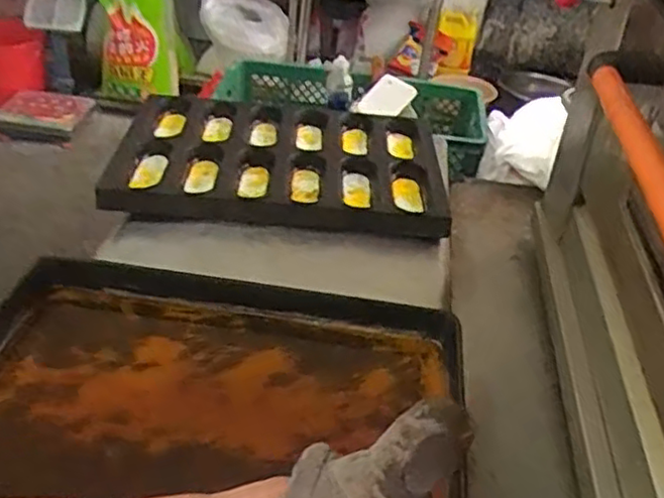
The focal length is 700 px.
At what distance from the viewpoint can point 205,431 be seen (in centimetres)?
83.0

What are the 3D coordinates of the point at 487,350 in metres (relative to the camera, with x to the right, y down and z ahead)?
(0.250, 0.163, 1.125)

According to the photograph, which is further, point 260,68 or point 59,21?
point 59,21

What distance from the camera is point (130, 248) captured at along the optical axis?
1153 millimetres

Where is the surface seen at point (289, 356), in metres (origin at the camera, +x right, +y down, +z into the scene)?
(-0.058, 0.146, 0.953)

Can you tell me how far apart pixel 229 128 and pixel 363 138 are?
0.28m

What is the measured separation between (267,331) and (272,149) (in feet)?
1.56

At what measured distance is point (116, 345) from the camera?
36.86 inches

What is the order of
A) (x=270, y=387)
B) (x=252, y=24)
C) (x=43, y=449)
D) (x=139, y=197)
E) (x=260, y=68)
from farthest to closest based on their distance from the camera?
(x=252, y=24), (x=260, y=68), (x=139, y=197), (x=270, y=387), (x=43, y=449)

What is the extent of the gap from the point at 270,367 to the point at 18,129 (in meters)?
1.97

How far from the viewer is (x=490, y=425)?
3.428 ft

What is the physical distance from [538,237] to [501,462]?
1.497 feet

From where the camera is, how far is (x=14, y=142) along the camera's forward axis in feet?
8.19

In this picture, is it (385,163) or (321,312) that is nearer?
(321,312)

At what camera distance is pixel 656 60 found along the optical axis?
78.7 centimetres

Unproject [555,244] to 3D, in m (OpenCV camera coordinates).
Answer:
(0.385, -0.008, 1.208)

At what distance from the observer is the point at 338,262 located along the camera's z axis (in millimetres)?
1179

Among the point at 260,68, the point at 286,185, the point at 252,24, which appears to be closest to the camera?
the point at 286,185

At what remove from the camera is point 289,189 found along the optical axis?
1245 millimetres

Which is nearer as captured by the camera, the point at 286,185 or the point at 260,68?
the point at 286,185

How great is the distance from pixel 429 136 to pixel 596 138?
45.6 cm

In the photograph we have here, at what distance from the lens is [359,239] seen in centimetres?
120.6

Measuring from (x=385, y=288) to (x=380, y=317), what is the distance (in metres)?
0.13
